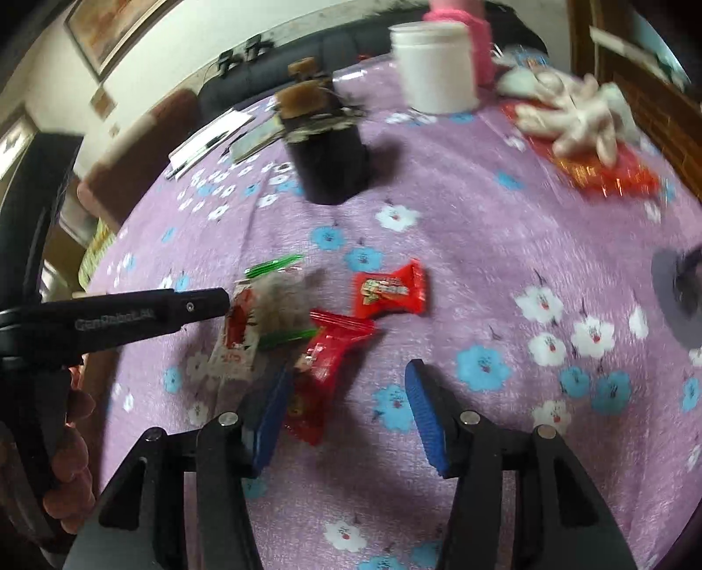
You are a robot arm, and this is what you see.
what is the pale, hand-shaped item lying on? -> a shiny red and orange packet
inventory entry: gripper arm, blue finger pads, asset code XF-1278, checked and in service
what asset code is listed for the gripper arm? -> the gripper arm's asset code is XF-1278.
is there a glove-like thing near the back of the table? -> yes, there is
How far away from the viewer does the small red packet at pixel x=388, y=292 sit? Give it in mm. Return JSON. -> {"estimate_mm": 138}
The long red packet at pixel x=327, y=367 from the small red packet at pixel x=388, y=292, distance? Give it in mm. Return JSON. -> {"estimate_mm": 49}
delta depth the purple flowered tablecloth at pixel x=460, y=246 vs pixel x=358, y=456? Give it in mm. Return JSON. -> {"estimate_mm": 36}
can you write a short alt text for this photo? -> a black gripper with blue pads reaches toward some shiny wrapped packets on a flowery cloth.
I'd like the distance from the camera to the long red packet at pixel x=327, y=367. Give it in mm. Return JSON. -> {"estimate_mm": 125}
